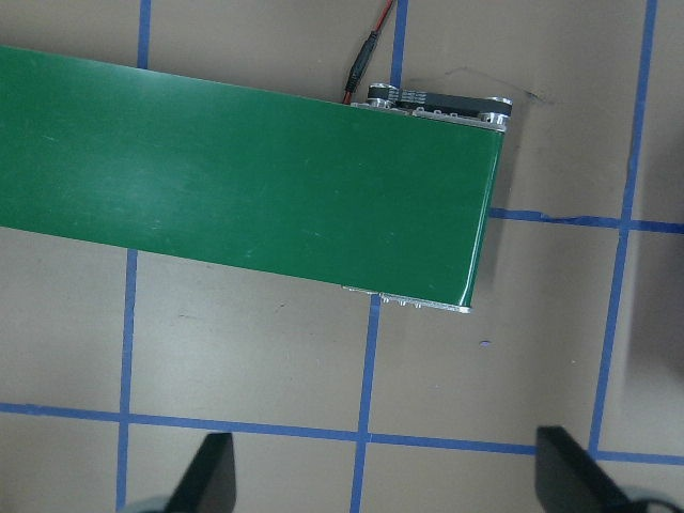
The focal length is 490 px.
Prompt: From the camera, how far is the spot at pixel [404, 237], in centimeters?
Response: 42.0

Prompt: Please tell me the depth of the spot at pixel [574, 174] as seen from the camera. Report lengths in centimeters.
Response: 48.7

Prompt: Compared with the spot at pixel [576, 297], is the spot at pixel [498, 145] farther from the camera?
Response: no

